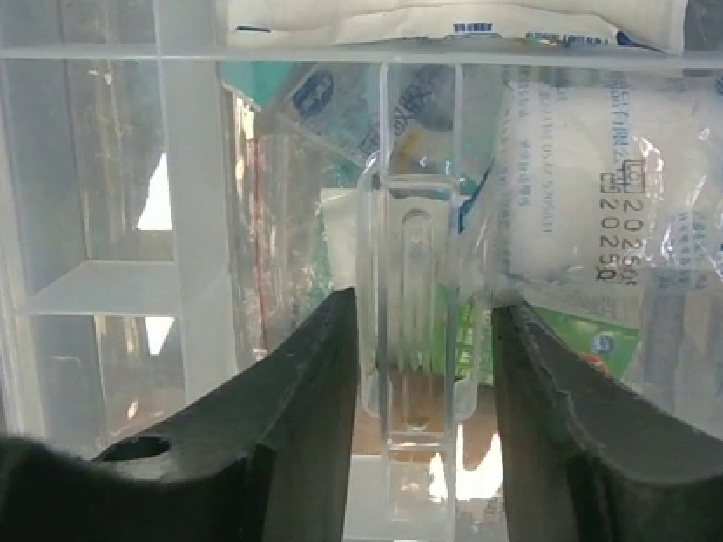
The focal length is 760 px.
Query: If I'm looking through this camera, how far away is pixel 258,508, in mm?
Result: Close to 66 millimeters.
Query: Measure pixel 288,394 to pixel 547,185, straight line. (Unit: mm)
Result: Estimated: 58 millimeters.
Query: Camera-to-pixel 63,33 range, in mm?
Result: Roughly 254 millimeters from the viewpoint.
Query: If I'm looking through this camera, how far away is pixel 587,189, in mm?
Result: Roughly 122 millimeters.
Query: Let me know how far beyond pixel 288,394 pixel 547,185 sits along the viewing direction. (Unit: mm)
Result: Depth difference is 31 millimeters.
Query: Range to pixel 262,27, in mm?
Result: Its depth is about 134 millimeters.
